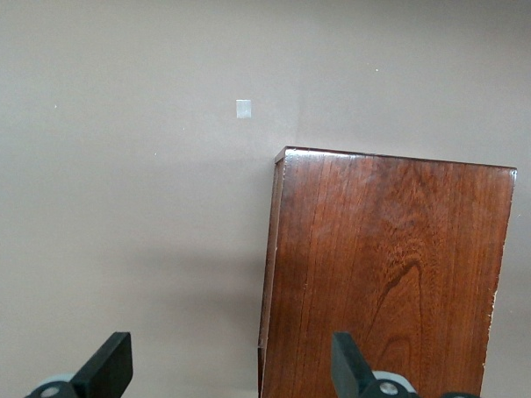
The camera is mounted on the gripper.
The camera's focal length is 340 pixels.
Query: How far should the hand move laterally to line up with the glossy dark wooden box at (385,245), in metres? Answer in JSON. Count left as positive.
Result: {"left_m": -0.158}
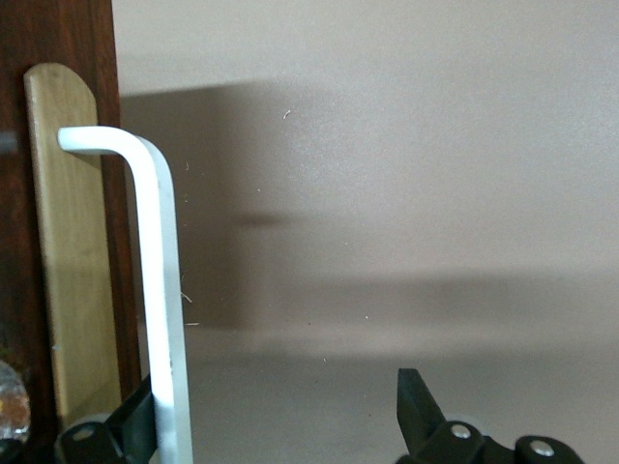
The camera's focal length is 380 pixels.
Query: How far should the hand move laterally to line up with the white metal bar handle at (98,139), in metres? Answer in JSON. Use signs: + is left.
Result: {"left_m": 0.059}
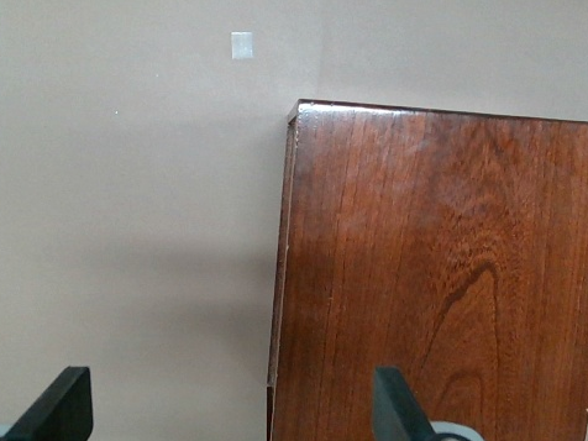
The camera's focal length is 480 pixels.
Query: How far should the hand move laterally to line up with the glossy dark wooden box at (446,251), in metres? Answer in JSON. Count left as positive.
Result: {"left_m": -0.152}
